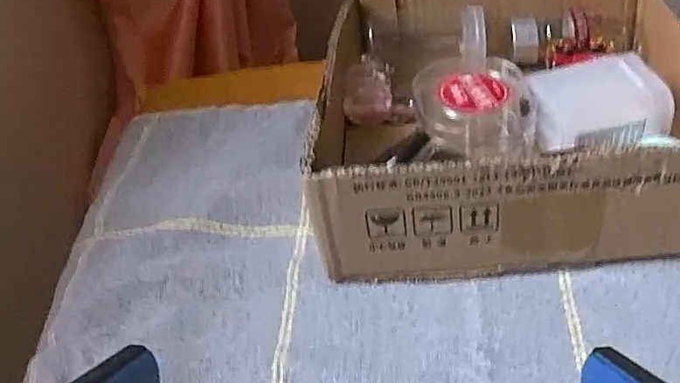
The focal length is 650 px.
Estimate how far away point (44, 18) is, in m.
0.677
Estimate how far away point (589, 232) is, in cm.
33.6
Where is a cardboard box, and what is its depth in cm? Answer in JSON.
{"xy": [491, 216], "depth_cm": 33.1}
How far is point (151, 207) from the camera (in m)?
0.431
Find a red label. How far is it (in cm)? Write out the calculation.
Pixel: (462, 90)
Edge pixels: (437, 93), (509, 93)
Apparent span = 509 - 437 = 72 px
Real span ≈ 4.5 cm
Depth = focal length · real span / apparent span = 650 · 4.5 / 72 = 40.6 cm
